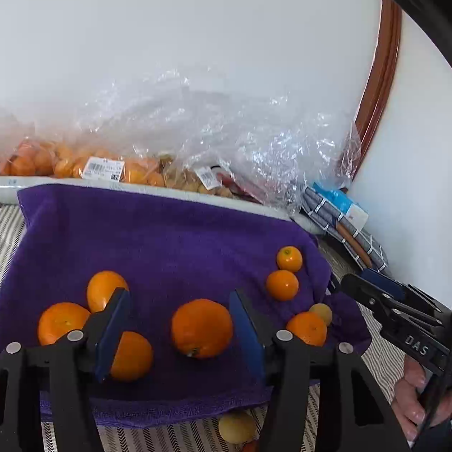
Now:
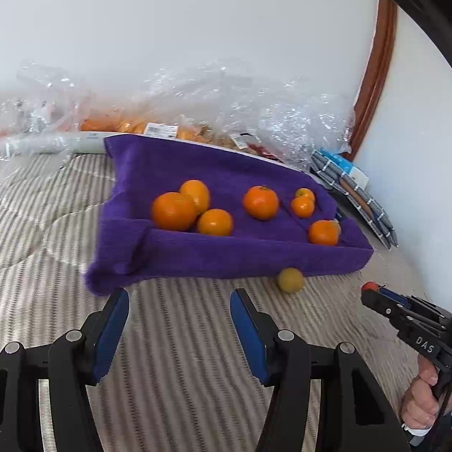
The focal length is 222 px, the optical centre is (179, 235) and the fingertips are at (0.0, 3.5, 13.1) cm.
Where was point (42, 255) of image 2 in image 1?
out of view
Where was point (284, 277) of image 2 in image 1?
[228, 423]
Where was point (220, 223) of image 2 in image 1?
[128, 367]
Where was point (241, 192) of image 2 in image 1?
[195, 267]
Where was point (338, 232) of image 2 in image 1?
[328, 324]
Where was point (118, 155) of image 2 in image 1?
[28, 217]
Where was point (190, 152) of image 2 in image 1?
[128, 206]
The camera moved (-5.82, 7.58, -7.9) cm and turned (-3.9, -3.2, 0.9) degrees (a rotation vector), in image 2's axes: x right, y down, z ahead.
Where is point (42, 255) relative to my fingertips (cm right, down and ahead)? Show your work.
Same point in image 1: out of view, so can't triangulate
Estimated depth ≈ 15.9 cm
Right of the camera ≈ -11.5 cm
Down from the camera ≈ 1.7 cm
From the fingertips = (right, down, depth) - fingertips = (-11.5, 1.7, 15.9) - (0.0, 3.5, 13.1) = (-11.5, -1.8, 2.8) cm
Would closing now pinch that exact spot? no
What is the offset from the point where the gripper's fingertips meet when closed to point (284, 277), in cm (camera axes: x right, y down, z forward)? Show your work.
Same point in image 1: (228, 423)
Lens distortion: too large to triangulate
Estimated depth ≈ 18.1 cm
Right of the camera ≈ 9.5 cm
Down from the camera ≈ 3.8 cm
From the fingertips = (right, down, depth) - fingertips = (9.5, 3.8, 18.1) - (0.0, 3.5, 13.1) = (9.5, 0.3, 5.0) cm
Would closing now pinch that exact spot? no
